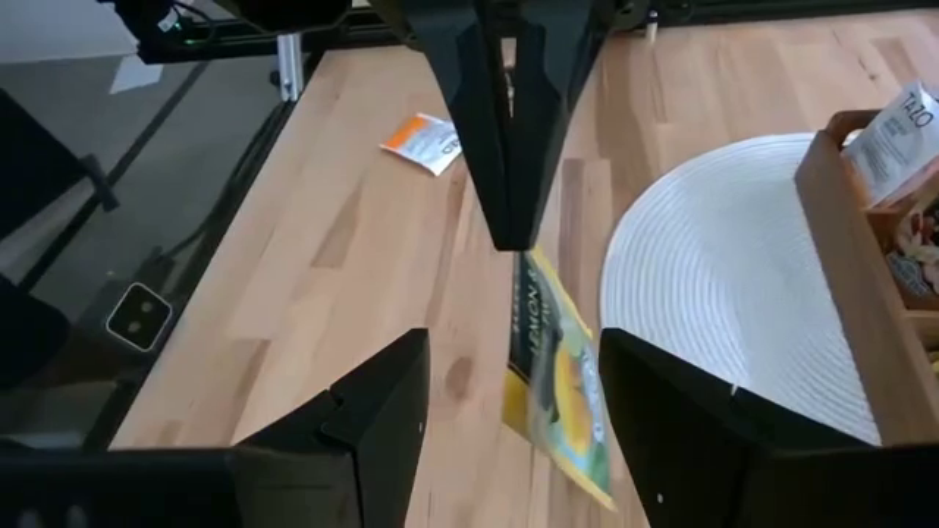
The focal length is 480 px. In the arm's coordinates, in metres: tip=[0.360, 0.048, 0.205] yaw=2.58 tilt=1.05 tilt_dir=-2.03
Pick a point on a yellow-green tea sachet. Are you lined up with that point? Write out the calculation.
Yellow-green tea sachet: pixel (556, 373)
Going straight down, the gripper lands at: (525, 361)
Gap right in the picture ≈ 0.007 m
Gap up in the picture ≈ 0.003 m
Picture right, in the arm's axes = (cos(yaw), sin(yaw)) = (cos(2.58), sin(2.58)) = (-0.846, 0.533)
Picture up, in the arm's axes = (-sin(yaw), cos(yaw)) = (-0.533, -0.846)
Move = gap right × picture right + gap up × picture up = 0.007 × (-0.846, 0.533) + 0.003 × (-0.533, -0.846) = (-0.008, 0.001) m
Goal = tip + move = (0.360, 0.048) + (-0.008, 0.001) = (0.352, 0.049) m
Length of the move = √((-0.008)² + 0.001²) = 0.008 m
Lined up (within 0.02 m)? 0.008 < 0.02, so yes
